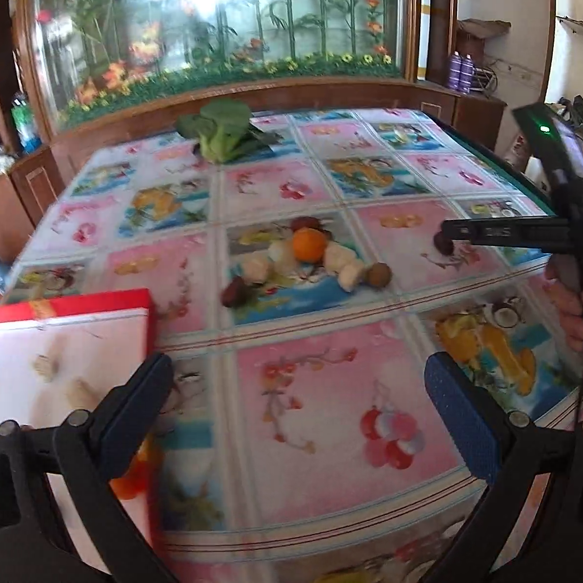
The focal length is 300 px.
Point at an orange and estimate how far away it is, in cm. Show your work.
Location: (310, 242)
Opposite edges: (304, 262), (312, 228)
Size in pixels = √((312 - 304)² + (262 - 228)²) = 35 px
Physical size ≈ 3.1 cm
Distance from the camera = focal length · physical size / size in pixels = 300 · 3.1 / 35 = 26.6 cm
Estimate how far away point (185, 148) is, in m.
0.500
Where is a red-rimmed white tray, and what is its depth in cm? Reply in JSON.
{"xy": [99, 337], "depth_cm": 20.6}
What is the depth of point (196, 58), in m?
0.997
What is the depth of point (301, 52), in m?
1.098
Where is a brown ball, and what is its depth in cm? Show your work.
Location: (234, 295)
Opposite edges: (226, 307), (246, 283)
Size in pixels = √((246 - 226)² + (307 - 283)²) = 31 px
Physical size ≈ 2.6 cm
Distance from the camera = focal length · physical size / size in pixels = 300 · 2.6 / 31 = 25.2 cm
